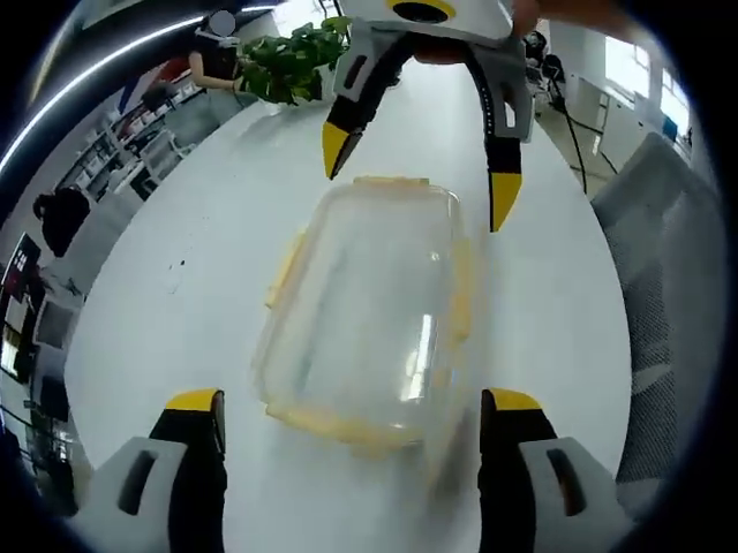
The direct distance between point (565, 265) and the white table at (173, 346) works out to 0.454 meters.
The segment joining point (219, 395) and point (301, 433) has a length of 0.098 meters.
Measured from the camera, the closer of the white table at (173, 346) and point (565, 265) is point (565, 265).
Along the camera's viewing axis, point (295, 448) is 0.152 meters out.
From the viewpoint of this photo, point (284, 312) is 0.217 meters away.
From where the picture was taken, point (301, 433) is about 0.158 meters away.
